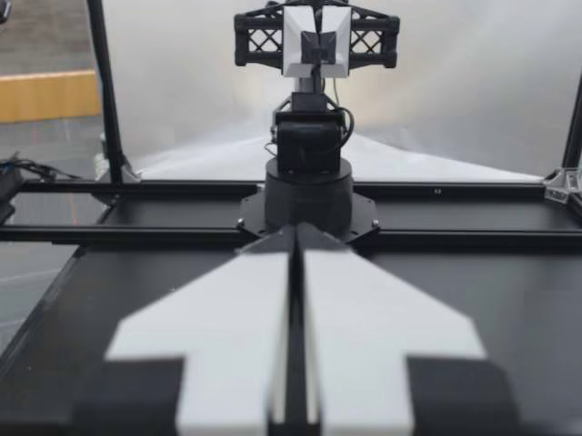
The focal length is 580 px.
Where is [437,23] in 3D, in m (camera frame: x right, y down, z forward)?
(0.238, -0.325, 0.923)

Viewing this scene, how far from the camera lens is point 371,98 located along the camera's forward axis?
1018mm

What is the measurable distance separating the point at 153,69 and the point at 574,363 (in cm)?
74.3

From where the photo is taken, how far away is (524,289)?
25.44 inches

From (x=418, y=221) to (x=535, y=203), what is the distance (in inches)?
7.10

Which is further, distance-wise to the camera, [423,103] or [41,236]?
[423,103]

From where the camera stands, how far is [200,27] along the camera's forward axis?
3.042 feet

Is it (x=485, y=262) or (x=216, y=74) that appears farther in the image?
(x=216, y=74)

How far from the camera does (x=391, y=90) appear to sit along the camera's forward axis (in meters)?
0.999

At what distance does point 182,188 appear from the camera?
2.869 feet

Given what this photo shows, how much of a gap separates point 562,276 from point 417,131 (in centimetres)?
42.6

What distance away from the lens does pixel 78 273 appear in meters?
0.683

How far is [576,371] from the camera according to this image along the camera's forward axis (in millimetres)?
523

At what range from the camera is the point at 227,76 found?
3.211ft

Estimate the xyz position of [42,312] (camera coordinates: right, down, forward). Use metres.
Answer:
(-0.262, 0.091, 0.616)

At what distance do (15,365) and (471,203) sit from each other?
0.618 metres

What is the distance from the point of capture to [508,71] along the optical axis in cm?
91.4

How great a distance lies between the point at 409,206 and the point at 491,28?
0.321 metres

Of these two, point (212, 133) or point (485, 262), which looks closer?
point (485, 262)

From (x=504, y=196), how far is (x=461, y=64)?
0.793 ft

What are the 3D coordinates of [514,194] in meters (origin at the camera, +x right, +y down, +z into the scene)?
(0.330, -0.046, 0.846)
